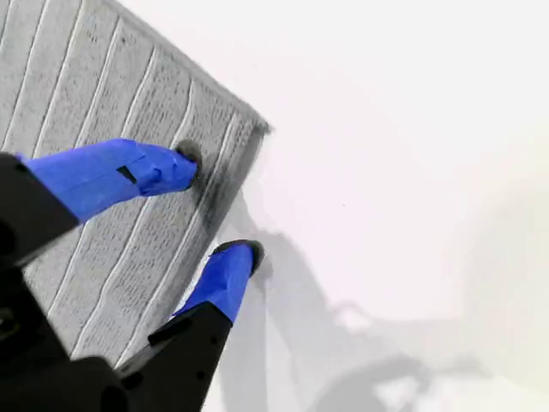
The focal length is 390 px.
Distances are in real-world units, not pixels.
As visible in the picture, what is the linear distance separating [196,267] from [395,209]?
86 mm

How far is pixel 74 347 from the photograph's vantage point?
0.192 m

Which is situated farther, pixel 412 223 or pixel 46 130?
pixel 46 130

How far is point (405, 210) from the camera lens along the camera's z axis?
136 millimetres

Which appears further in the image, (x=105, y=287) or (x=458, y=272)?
(x=105, y=287)

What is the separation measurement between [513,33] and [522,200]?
0.052m

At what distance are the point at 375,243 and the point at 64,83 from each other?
0.157 m

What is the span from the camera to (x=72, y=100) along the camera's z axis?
18.0 centimetres

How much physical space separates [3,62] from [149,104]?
0.092 m

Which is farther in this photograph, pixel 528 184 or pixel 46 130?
pixel 46 130

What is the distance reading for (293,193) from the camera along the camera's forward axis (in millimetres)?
149

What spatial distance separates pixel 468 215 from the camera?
0.129 meters

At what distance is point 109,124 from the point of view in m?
0.174

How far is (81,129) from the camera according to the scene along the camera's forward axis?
18.0 cm

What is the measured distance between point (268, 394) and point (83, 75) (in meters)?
0.161

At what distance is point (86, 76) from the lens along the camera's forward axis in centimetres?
17.6

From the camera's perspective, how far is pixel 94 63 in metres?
0.174

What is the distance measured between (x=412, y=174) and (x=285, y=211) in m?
0.048

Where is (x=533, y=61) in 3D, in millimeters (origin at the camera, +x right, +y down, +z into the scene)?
(79, -45, 120)

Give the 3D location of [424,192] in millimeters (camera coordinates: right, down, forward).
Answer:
(50, -5, 133)

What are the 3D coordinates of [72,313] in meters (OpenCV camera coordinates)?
(-0.101, 0.053, 0.192)
